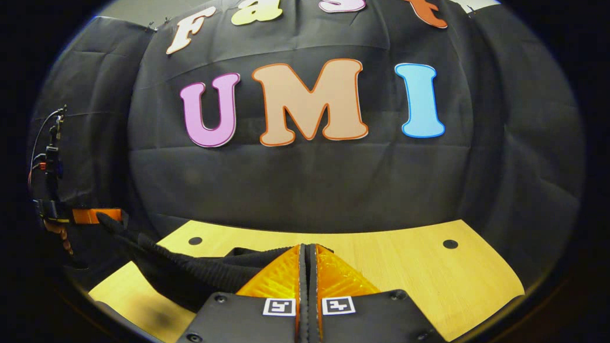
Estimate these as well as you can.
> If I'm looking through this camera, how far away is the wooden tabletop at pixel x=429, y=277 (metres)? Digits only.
0.320
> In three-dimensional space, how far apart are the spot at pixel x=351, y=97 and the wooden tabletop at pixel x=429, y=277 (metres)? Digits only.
0.611
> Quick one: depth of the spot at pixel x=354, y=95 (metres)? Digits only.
0.545
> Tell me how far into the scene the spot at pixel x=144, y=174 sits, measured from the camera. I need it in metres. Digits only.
0.709
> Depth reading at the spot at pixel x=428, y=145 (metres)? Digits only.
0.545
